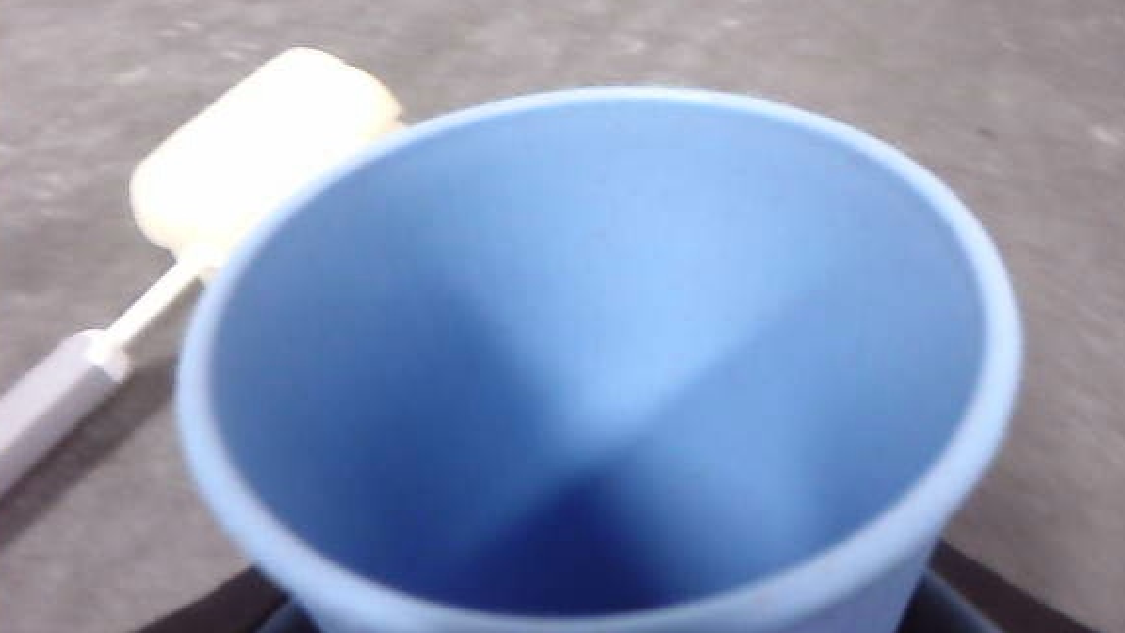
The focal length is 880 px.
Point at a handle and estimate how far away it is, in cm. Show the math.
Location: (81, 373)
Edge pixels: (13, 386), (61, 438)
Size in pixels = √((61 - 13)² + (438 - 386)²) = 71 px
Real size ≈ 1.7 cm
Distance = focal length · real size / size in pixels = 880 · 1.7 / 71 = 21.1 cm
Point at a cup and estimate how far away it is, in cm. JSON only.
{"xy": [602, 396], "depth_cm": 13.4}
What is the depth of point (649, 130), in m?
0.109
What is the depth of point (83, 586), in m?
0.208
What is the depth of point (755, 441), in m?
0.128
